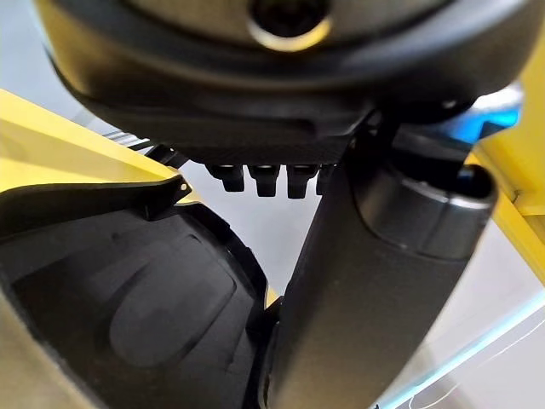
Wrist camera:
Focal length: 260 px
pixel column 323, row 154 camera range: 0.071 m
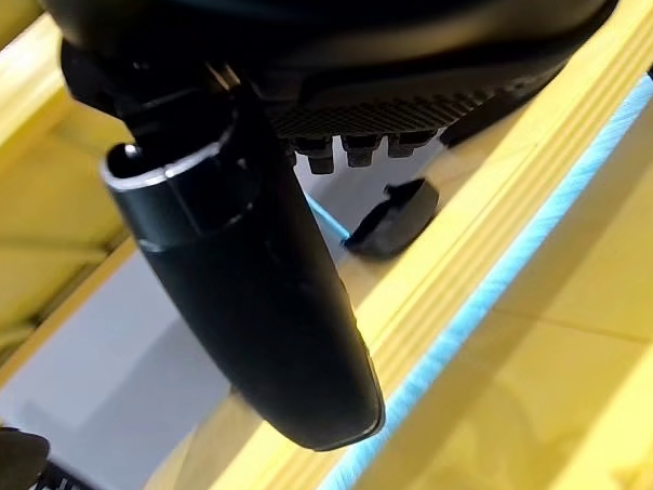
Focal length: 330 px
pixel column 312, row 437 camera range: 0.082 m
